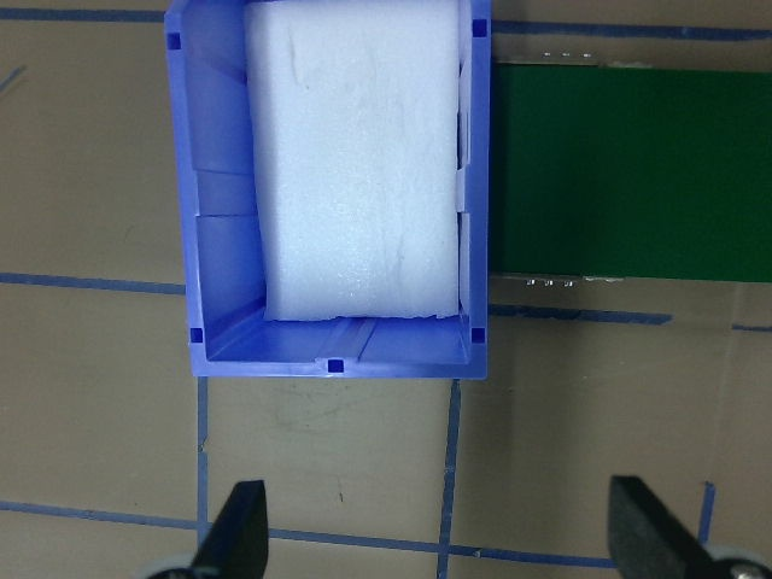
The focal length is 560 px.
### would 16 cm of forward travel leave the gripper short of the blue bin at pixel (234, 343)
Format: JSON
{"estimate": true}

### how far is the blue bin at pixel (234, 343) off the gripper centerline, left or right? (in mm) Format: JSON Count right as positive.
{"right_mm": -131}

